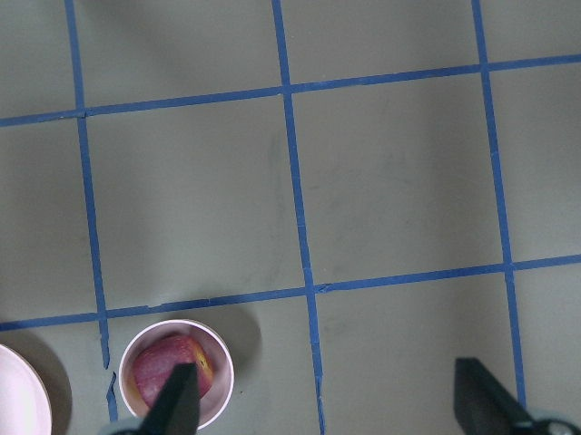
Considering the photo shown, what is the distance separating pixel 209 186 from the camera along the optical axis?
49.4 centimetres

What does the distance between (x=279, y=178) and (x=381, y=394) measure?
280mm

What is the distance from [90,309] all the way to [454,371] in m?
0.433

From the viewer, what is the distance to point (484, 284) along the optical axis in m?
0.496

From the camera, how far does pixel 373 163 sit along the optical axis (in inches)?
19.51

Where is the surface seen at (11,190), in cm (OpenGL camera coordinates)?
(-32.7, 3.3, -49.0)

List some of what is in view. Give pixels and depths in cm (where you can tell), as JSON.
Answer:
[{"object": "apple", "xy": [168, 371]}, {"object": "bowl", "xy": [223, 363], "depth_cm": 48.4}]

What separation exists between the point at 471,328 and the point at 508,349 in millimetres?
51

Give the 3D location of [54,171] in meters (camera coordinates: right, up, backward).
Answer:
(-0.278, 0.055, -0.491)

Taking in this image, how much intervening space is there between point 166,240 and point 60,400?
225 mm

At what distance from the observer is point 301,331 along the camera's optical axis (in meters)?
0.494

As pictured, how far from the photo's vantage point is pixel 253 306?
49.5 cm

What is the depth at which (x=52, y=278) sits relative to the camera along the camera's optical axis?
19.33 inches

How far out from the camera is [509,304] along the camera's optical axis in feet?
1.628

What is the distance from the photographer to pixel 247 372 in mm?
495
